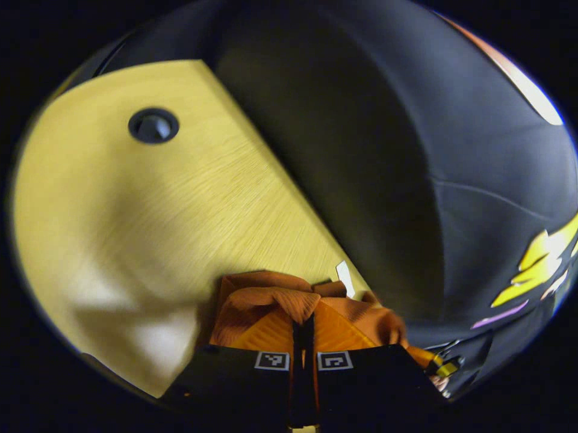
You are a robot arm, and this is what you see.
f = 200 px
The range offset of point (x=454, y=122) beyond point (x=281, y=366) is 6.6 cm.
The distance between the lens and point (x=286, y=331) is 9.1 cm.
The distance separating point (x=286, y=331) and point (x=281, y=366) is roughly 3.9 cm.
Relative to the camera, point (x=254, y=349) sits at a depth of 7.2 cm.
